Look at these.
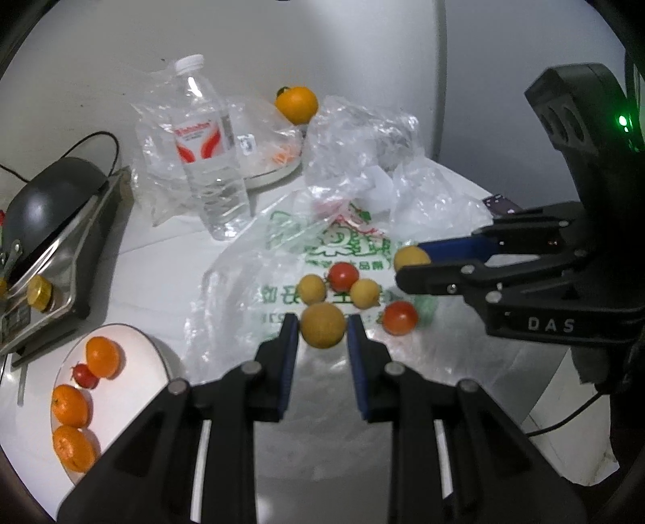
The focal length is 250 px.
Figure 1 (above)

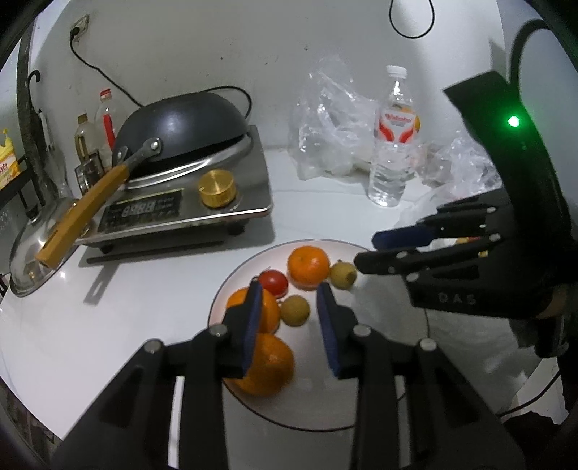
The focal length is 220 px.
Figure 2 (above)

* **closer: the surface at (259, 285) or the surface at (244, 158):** The surface at (259, 285).
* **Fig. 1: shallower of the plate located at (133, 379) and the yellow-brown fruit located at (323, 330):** The yellow-brown fruit.
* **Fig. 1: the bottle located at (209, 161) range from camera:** 0.223 metres.
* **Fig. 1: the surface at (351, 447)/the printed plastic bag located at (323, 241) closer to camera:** The surface at (351, 447).
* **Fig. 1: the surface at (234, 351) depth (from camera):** 0.162 metres.
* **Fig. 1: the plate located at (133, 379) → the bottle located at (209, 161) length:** 0.225 metres.
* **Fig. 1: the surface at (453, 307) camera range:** 0.198 metres.
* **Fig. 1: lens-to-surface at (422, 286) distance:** 0.133 metres.
